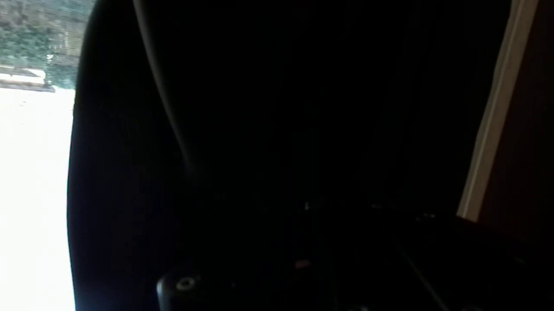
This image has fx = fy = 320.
Estimate depth: the spot at pixel (194, 284). In m, please. Reply in plain English.
Answer: Roughly 0.085 m from the viewpoint.
More than 0.04 m between the camera and the spot at pixel (184, 291)? Answer yes or no.
Answer: yes
What's the distance between the spot at pixel (184, 291) and the spot at pixel (194, 284), in m? Reply in plain English.
Answer: Somewhere around 0.003 m.
